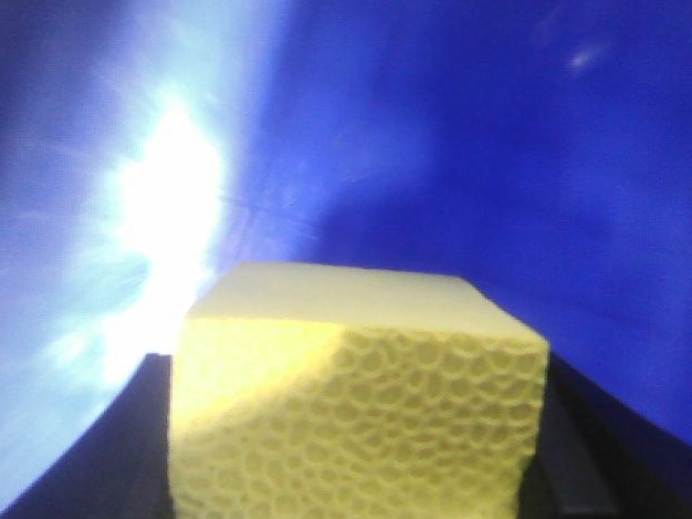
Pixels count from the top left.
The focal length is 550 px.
[request] Could you estimate how far the yellow foam block @ (358, 404) is from the camera?
[reply] 8.5 cm.
[request] distance the yellow foam block @ (358, 404) and the surface at (517, 270)
[reply] 13.5 cm.
[request] I wonder if the surface at (505, 491) is further away from the camera than the surface at (599, 220). True or false?
[reply] False.
[request] What's the depth to the surface at (616, 476)?
[reply] 7.9 cm.
[request] Quick one: the surface at (290, 343) nearer the lens than the surface at (517, 270)? True or false?
[reply] True.
